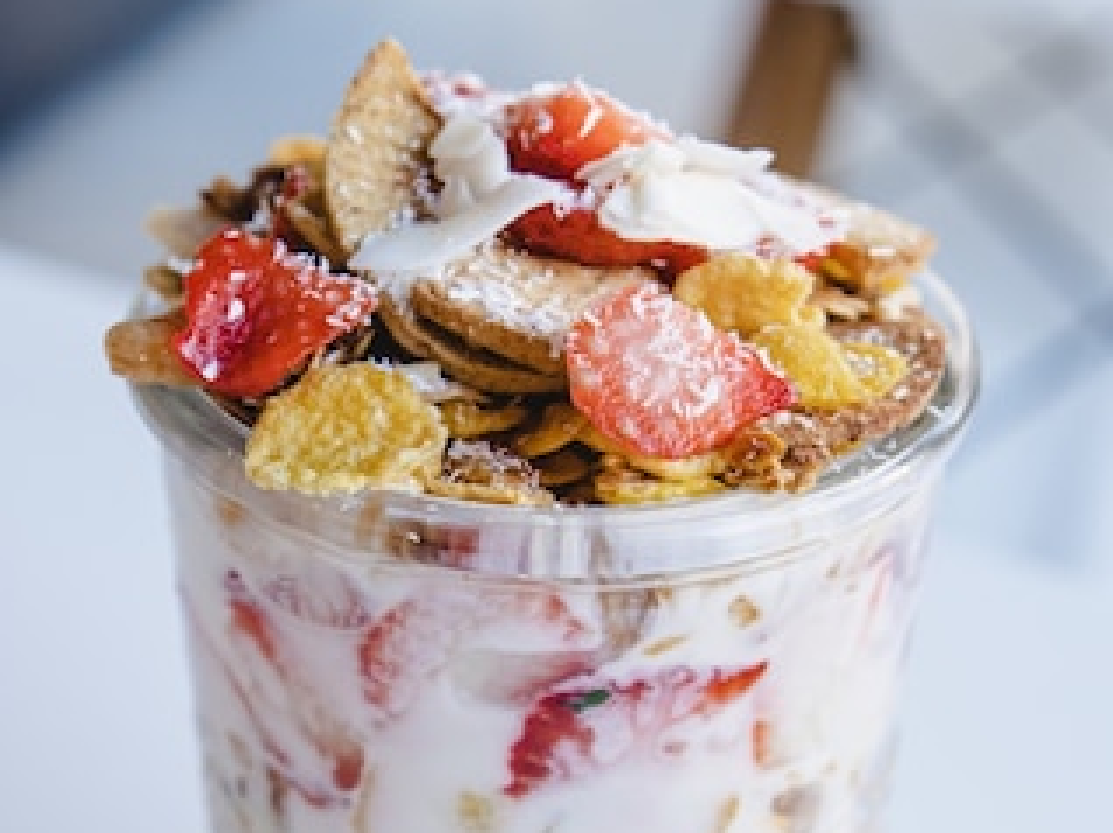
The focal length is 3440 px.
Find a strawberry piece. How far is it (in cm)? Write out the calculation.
Position in the image: (614, 722)
Edges: (509, 761), (764, 666)
Span in the image = sqrt((764 - 509)^2 + (761 - 666)^2) = 272 px
Actual span: about 2.8 cm
Depth = focal length * actual span / span in the image = 3440 * 2.8 / 272 = 35.4 cm
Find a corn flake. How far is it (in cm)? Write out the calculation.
Position in the image: (348, 435)
Edges: (250, 442), (442, 425)
Span in the image = sqrt((442 - 250)^2 + (442 - 425)^2) = 193 px
Actual span: about 1.9 cm
Depth = focal length * actual span / span in the image = 3440 * 1.9 / 193 = 33.9 cm
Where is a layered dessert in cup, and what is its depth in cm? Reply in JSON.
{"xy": [540, 694], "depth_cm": 35.5}
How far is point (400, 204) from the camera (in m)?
0.380
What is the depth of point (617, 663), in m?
0.353
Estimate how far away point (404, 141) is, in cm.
39.0
